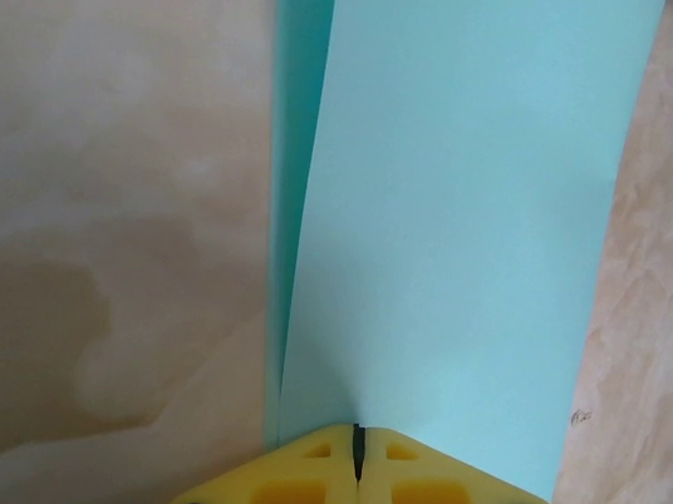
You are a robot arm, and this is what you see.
Q: Is the spot at 366,257 further away from the camera than the spot at 659,186?
A: No.
Q: What's the z-distance of the paper @ 463,220 from the camera? Say it as you would aloud.
A: Four inches.
Q: what is distance between the spot at 366,257 and the paper @ 463,220
Say it as you would aloud.
A: One inch.
Q: Estimate the camera's range to the spot at 209,351. Say it as you would aloud.
A: Three inches.
Q: Tell which is farther away: the spot at 609,31 or the spot at 672,395.
A: The spot at 672,395.
Q: Camera distance of the spot at 607,44? Say it as you would aloud.
A: Five inches.
Q: If I drew a straight line from the spot at 672,395 to the spot at 659,186, how long would it be? Say it as you would aloud.
A: Four inches.
